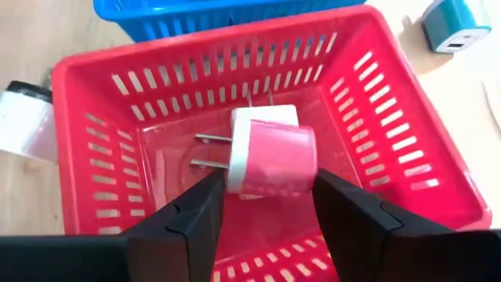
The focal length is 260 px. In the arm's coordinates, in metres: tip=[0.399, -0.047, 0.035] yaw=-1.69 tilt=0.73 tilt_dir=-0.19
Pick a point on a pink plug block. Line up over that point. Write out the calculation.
Pink plug block: at (275, 160)
Spot straight below the gripper: (273, 182)
Gap right in the picture ~ 0.000 m
Gap up in the picture ~ 0.007 m
Picture right, in the arm's axes = (cos(yaw), sin(yaw)) = (cos(-1.69), sin(-1.69)) = (-0.119, -0.993)
Picture up, in the arm's axes = (-sin(yaw), cos(yaw)) = (0.993, -0.119)
Move = gap right * picture right + gap up * picture up = 0.000 * (-0.119, -0.993) + 0.007 * (0.993, -0.119) = (0.007, -0.001) m
New position = tip + move = (0.399, -0.047) + (0.007, -0.001) = (0.406, -0.048) m
Length of the move = sqrt(0.007**2 + (-0.001)**2) = 0.007 m
Lined up already (within 0.02 m)? 0.007 < 0.02, so yes
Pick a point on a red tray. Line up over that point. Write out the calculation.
Red tray: at (102, 86)
Spot straight below the gripper: (273, 182)
Gap right in the picture ~ -0.078 m
Gap up in the picture ~ 0.043 m
Picture right, in the arm's axes = (cos(yaw), sin(yaw)) = (cos(-1.69), sin(-1.69)) = (-0.119, -0.993)
Picture up, in the arm's axes = (-sin(yaw), cos(yaw)) = (0.993, -0.119)
Move = gap right * picture right + gap up * picture up = -0.078 * (-0.119, -0.993) + 0.043 * (0.993, -0.119) = (0.052, 0.072) m
New position = tip + move = (0.399, -0.047) + (0.052, 0.072) = (0.451, 0.025) m
Length of the move = sqrt(0.052**2 + 0.072**2) = 0.089 m
Lined up already (within 0.02 m)? 0.089 >= 0.02, so no
